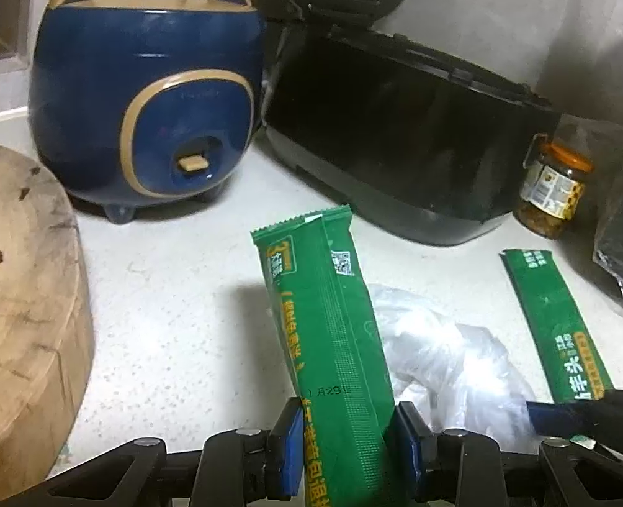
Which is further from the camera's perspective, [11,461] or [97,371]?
[97,371]

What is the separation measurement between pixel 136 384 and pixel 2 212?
155mm

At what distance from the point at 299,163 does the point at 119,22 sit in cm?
26.3

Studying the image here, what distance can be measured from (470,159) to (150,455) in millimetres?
377

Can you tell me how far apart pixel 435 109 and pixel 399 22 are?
16.19 inches

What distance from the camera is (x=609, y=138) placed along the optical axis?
21.19 inches

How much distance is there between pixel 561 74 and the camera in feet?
1.79

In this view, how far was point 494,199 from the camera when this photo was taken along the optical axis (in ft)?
1.39

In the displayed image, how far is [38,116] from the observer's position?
1.047 ft

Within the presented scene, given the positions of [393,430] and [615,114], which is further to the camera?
[615,114]

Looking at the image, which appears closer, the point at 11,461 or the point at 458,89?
the point at 11,461

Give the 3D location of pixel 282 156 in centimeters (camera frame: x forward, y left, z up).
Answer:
(53.0, 3.5, 11.4)

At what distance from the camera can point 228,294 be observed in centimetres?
33.2

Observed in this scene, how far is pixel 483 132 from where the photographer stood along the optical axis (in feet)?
1.25

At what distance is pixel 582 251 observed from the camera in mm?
534

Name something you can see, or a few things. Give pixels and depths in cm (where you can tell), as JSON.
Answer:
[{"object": "crumpled clear plastic bag", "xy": [444, 361]}, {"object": "blue rice cooker", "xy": [147, 100], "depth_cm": 29.6}, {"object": "black cooker", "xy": [396, 132], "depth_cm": 40.3}, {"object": "long green wrapper", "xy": [327, 324], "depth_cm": 16.8}, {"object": "white counter", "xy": [172, 312], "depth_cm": 30.3}, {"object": "small jar", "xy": [553, 187], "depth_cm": 51.4}]

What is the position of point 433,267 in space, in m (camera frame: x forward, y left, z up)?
(0.420, -0.114, -0.012)

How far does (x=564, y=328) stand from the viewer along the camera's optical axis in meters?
0.34
